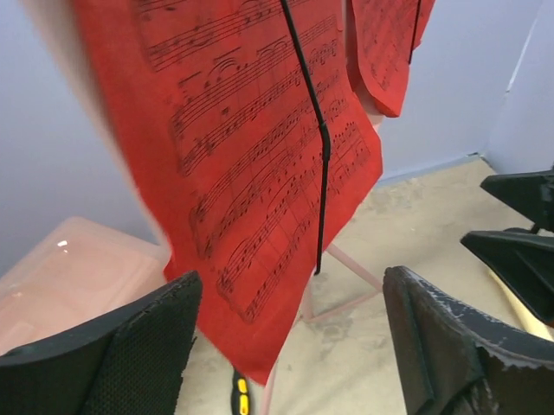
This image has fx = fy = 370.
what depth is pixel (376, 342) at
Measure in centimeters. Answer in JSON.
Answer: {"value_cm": 63.0}
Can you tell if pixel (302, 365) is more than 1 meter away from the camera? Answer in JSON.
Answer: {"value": false}
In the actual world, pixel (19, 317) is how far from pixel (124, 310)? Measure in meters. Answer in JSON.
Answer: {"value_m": 0.494}
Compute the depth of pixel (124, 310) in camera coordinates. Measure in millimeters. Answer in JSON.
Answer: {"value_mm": 105}
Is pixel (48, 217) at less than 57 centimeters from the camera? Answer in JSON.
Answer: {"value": false}
